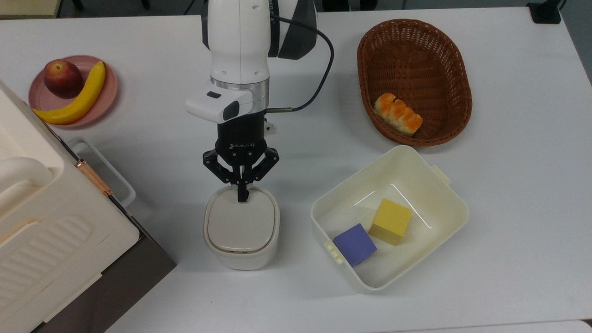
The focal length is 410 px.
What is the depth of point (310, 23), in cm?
63.7
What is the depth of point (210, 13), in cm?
55.3
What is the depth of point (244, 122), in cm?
61.9
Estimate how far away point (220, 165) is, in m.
0.694
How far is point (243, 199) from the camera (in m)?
0.722
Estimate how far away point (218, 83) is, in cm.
58.9
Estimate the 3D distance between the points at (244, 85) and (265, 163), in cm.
16.0
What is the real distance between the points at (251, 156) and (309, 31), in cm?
21.7
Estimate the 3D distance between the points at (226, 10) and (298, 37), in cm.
14.3
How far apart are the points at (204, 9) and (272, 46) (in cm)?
11.5
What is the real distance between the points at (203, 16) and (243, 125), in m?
0.170
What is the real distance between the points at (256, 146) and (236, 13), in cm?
21.7
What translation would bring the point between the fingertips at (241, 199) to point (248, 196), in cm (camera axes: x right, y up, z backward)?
1.2, 0.5, 0.8
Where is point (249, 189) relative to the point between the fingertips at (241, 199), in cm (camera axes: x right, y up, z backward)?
1.5, 1.7, 1.5
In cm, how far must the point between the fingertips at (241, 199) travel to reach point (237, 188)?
3.0
